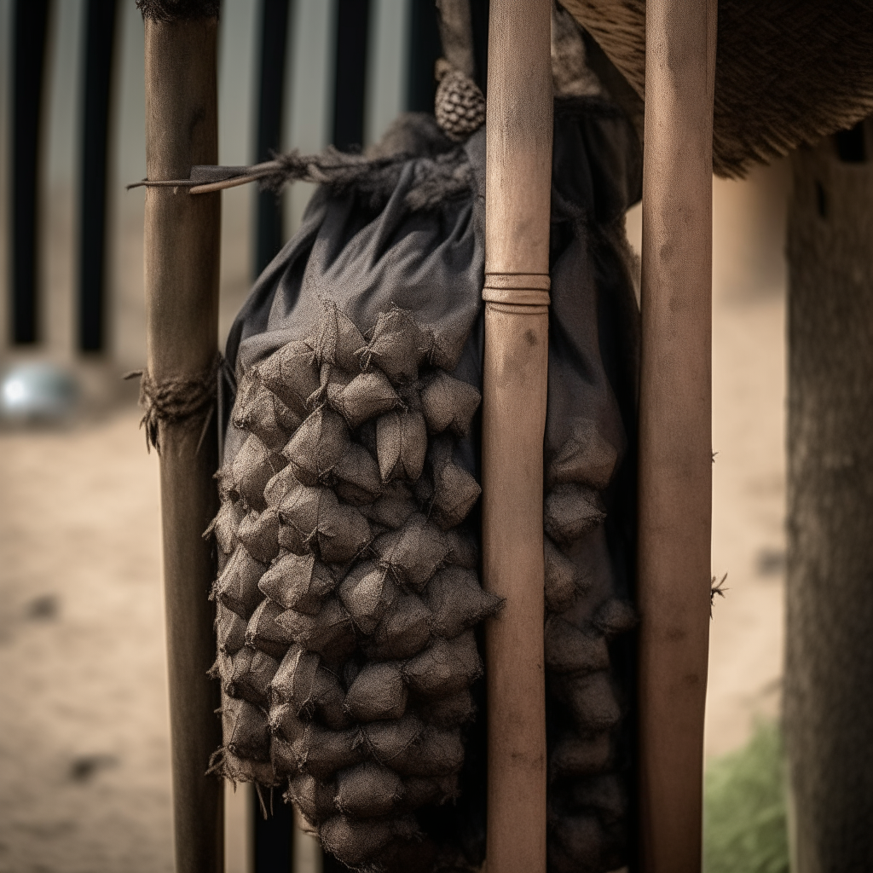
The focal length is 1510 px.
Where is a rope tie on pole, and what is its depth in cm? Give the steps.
Location: (176, 401)
Endpoints: (140, 422), (217, 384)
Size in the image = √((217 - 140)² + (422 - 384)²) = 86 px
True size ≈ 6.3 cm
Distance from the camera = focal length · true size / size in the image = 1510 · 6.3 / 86 = 110.6 cm
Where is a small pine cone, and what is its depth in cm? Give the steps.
Location: (459, 106)
Endpoints: (453, 70), (464, 139)
Size in the image = √((464 - 453)² + (139 - 70)²) = 70 px
True size ≈ 5.0 cm
Distance from the camera = focal length · true size / size in the image = 1510 · 5.0 / 70 = 107.9 cm
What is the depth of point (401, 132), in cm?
112.6
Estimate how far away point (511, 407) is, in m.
0.961
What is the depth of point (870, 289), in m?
1.256
